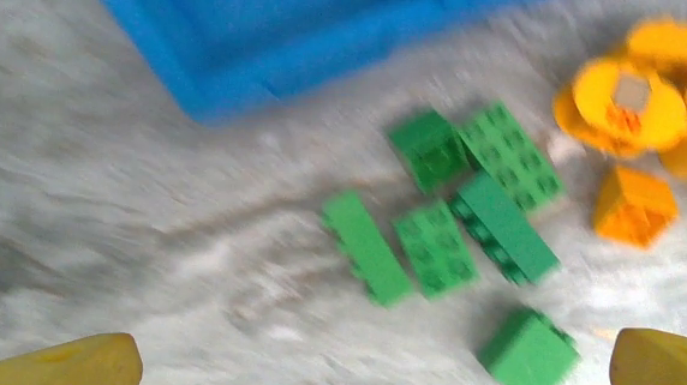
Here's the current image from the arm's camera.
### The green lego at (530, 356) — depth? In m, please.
~0.245 m.

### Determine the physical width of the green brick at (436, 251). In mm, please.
~31 mm.

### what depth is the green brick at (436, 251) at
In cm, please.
~26.2 cm.

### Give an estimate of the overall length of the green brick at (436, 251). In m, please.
~0.048 m.

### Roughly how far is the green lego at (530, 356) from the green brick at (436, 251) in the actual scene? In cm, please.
~7.3 cm.

